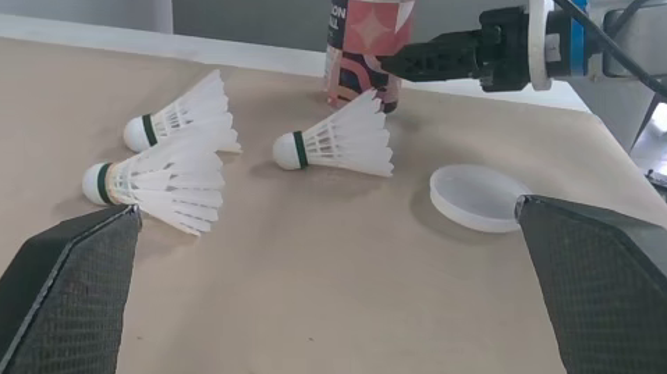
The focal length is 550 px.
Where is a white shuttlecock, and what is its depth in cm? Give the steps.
Pixel: (348, 139)
Endpoints: (293, 132), (387, 132)
Size in the image = 387 - 293 = 94 px
Real size: about 6.8 cm
Distance = focal length * real size / size in the image = 550 * 6.8 / 94 = 39.8 cm
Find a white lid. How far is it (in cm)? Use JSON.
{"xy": [475, 196], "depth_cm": 36.4}
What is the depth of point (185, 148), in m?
0.342
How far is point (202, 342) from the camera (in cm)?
24.9
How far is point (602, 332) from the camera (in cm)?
7.5
